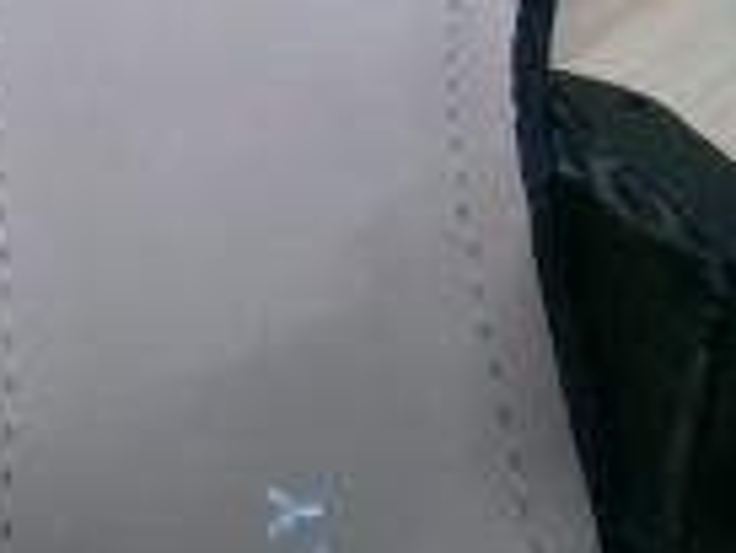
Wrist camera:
1. Depth reading at the tan insole near (233, 142)?
0.087 m
2. What's the spatial distance between the tan insole near (233, 142) and the surface at (663, 362)?
0.033 m
3. What distance separates the surface at (448, 153) from the camera?
0.089 m
4. If I'm looking through this camera, how far away is the surface at (663, 362)?
0.084 m
